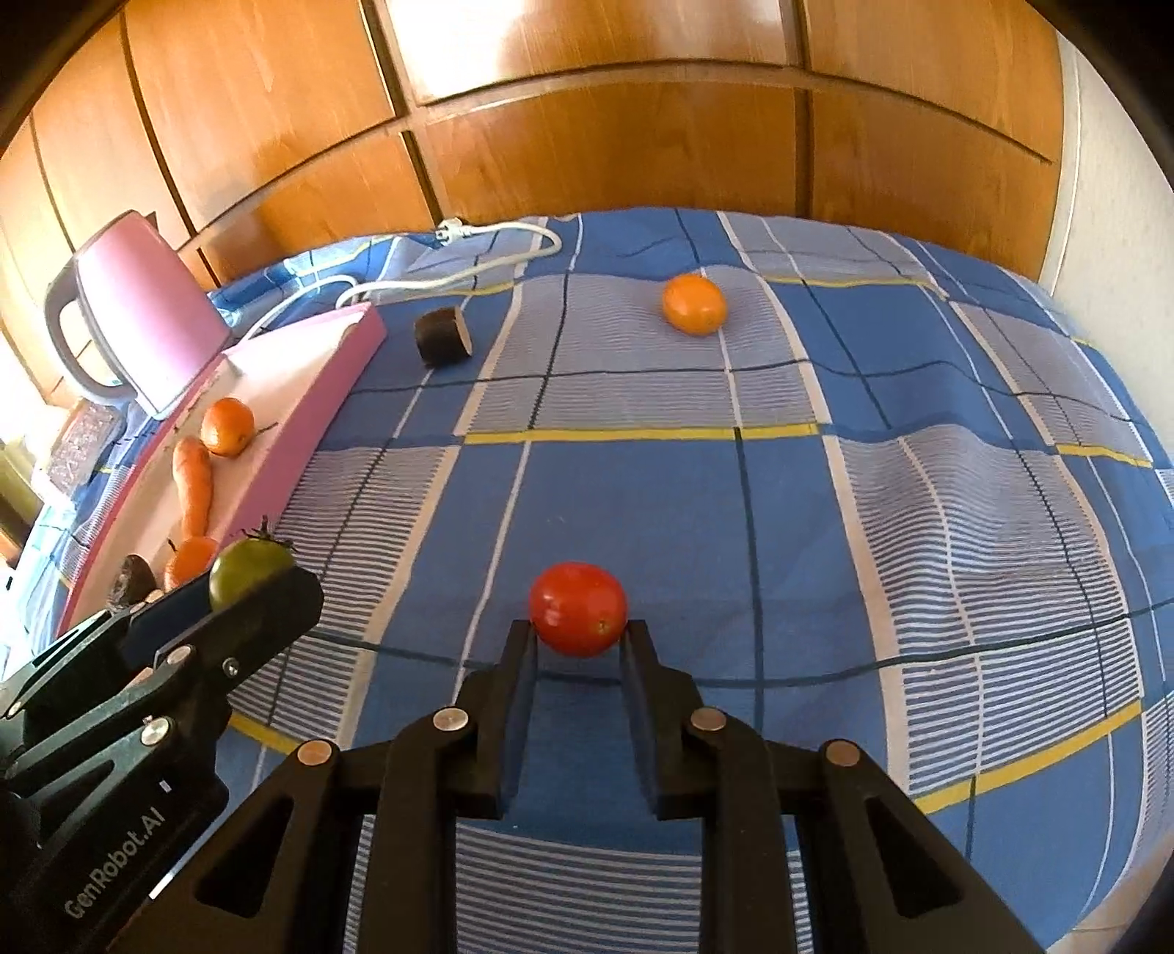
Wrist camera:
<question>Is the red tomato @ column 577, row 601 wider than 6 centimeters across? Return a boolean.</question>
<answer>false</answer>
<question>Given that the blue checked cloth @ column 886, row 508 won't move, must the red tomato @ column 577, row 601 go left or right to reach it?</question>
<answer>right</answer>
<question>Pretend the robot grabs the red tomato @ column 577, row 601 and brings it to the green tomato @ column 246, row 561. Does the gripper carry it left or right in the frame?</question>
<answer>left</answer>
